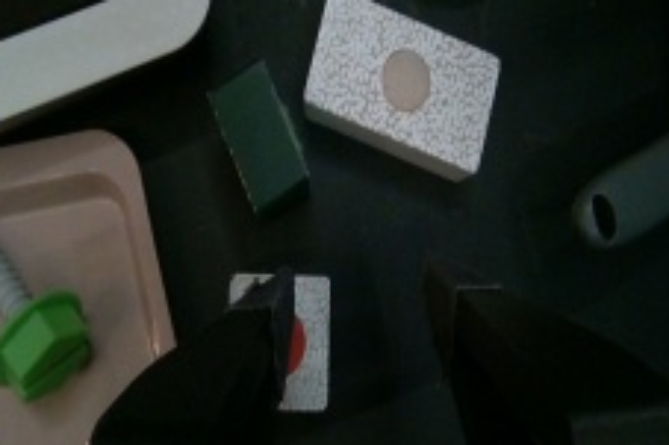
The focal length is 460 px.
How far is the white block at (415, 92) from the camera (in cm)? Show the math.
Real size ≈ 7.3 cm
Edge pixels: (317, 50), (488, 124)
Apparent size = √((488 - 317)² + (124 - 50)²) = 186 px
Depth = focal length × real size / apparent size = 460 × 7.3 / 186 = 18.1 cm
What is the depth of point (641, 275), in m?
0.208
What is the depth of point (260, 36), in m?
0.201
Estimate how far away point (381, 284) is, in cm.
19.9
